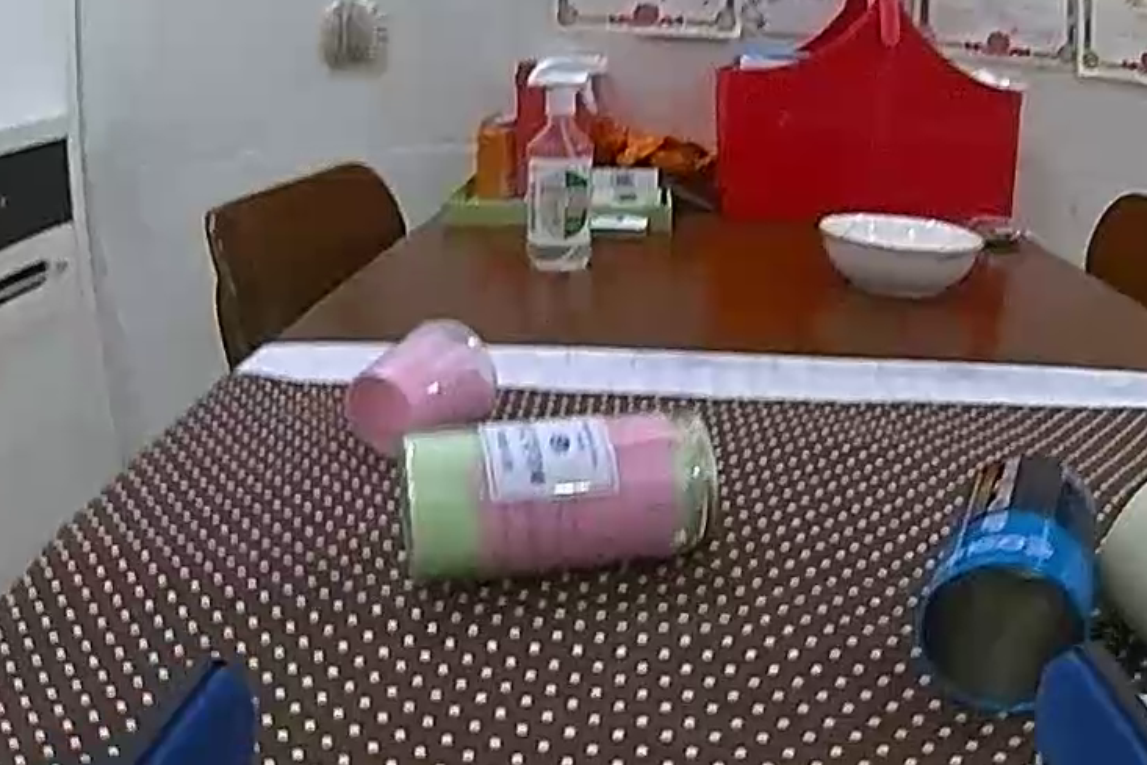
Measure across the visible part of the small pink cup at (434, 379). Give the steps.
True size ~ 9.1 cm
Opposite edges: (345, 414), (491, 357)
Size in pixels = sqrt((491 - 345)**2 + (414 - 357)**2) = 157 px
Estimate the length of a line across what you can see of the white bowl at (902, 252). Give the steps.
True size ~ 15.3 cm
Opposite edges: (824, 249), (977, 263)
Size in pixels = sqrt((977 - 824)**2 + (263 - 249)**2) = 154 px
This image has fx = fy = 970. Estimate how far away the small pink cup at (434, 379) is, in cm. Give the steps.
Depth = focal length * true size / size in pixels = 970 * 9.1 / 157 = 56.2 cm
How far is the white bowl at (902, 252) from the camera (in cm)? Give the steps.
Depth = focal length * true size / size in pixels = 970 * 15.3 / 154 = 96.4 cm
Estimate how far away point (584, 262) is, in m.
0.990
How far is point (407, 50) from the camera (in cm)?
138.3
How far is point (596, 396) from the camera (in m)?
0.638
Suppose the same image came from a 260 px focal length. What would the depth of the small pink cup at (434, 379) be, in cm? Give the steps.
Depth = focal length * true size / size in pixels = 260 * 9.1 / 157 = 15.1 cm
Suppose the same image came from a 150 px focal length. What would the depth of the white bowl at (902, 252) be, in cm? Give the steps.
Depth = focal length * true size / size in pixels = 150 * 15.3 / 154 = 14.9 cm
